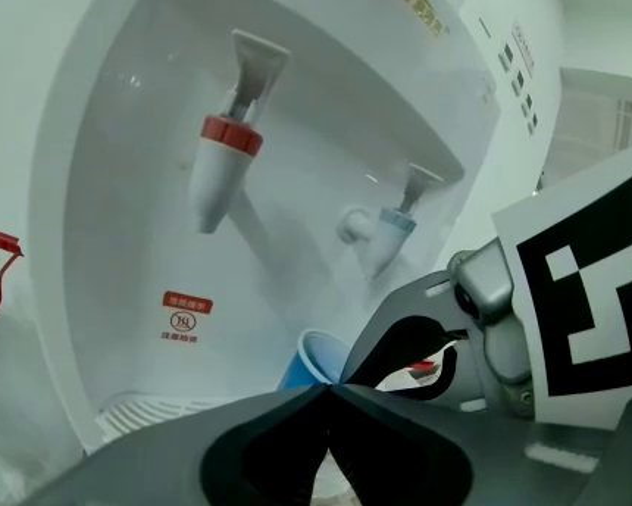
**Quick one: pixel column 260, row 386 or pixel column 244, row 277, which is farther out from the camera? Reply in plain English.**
Depth comparison of pixel column 244, row 277 and pixel column 260, row 386: the farther is pixel column 260, row 386.

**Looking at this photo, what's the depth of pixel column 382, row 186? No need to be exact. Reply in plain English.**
From where the picture was taken, pixel column 382, row 186 is about 16 cm away.

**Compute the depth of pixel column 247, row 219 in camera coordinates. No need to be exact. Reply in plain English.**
Measured from the camera, pixel column 247, row 219 is 14 cm away.

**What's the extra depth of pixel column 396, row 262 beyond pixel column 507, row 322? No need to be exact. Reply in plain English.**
The extra depth of pixel column 396, row 262 over pixel column 507, row 322 is 14 cm.

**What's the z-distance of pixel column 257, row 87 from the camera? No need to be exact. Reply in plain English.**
Seen from the camera, pixel column 257, row 87 lies at a depth of 7 cm.

